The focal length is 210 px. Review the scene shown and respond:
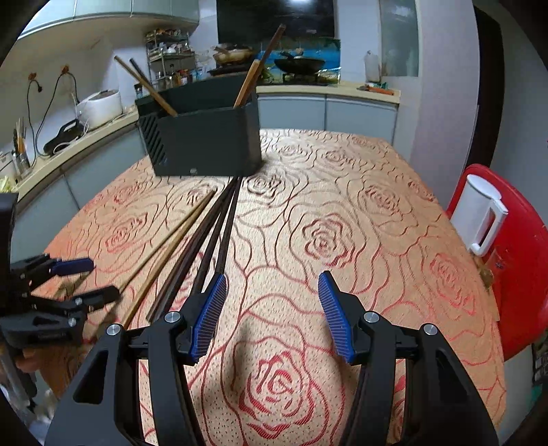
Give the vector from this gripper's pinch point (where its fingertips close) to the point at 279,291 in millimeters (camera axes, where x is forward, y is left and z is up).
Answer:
(41, -5, -19)

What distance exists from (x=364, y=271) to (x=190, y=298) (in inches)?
6.02

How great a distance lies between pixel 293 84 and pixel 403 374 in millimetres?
1254

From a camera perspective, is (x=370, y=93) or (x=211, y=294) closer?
(x=211, y=294)

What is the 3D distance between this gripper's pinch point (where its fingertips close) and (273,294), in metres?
0.04

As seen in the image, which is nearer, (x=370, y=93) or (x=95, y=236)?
(x=95, y=236)

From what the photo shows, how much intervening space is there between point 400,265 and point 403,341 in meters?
0.14

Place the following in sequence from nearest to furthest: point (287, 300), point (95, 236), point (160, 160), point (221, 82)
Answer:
point (287, 300)
point (95, 236)
point (221, 82)
point (160, 160)

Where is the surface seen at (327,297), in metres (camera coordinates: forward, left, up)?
(0.103, -0.029, -0.038)

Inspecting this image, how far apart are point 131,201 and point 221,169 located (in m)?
0.17

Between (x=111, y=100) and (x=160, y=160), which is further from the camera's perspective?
(x=111, y=100)

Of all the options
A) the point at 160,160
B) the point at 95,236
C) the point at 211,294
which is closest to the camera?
the point at 211,294

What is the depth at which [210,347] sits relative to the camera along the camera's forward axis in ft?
0.44

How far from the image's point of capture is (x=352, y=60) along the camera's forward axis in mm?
1109

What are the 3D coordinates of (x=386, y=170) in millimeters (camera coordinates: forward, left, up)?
(340, -210, 100)

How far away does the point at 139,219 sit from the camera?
26.1 cm

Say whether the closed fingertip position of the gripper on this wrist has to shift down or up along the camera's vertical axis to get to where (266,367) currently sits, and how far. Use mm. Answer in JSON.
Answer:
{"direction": "down", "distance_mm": 61}

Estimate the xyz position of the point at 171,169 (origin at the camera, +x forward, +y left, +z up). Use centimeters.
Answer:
(35.2, 18.8, 10.2)

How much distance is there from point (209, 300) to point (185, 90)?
347 mm

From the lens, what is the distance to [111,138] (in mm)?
633

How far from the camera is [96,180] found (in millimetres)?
606

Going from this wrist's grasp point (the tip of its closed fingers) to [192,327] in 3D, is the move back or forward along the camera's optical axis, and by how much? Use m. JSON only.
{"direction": "back", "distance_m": 0.057}

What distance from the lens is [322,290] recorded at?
115 mm

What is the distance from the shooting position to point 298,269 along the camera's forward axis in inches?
7.38

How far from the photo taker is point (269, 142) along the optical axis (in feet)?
1.53

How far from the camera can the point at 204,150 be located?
0.31 meters

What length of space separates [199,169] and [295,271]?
0.25 meters
